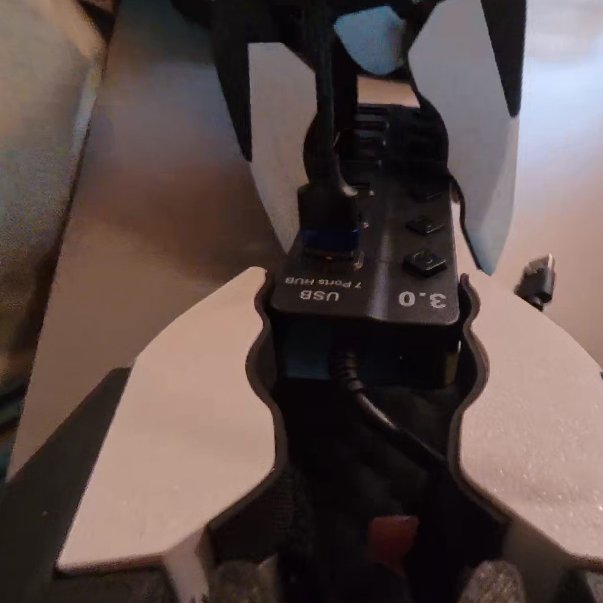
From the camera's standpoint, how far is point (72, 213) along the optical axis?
21.4cm

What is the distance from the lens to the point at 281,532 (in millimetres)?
79

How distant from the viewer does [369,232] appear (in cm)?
13.7

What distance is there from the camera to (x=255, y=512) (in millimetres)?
71

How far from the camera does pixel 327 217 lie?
0.13 meters

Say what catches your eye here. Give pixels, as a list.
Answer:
- cable [327,122]

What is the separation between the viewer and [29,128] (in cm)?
19.8

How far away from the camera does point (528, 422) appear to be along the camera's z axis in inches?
3.04

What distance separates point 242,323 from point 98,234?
12.8cm

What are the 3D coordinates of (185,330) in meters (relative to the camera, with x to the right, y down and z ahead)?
(-0.023, 0.006, 0.106)

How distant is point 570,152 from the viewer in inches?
11.28

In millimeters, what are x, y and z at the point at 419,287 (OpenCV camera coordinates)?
(29, -4, 118)
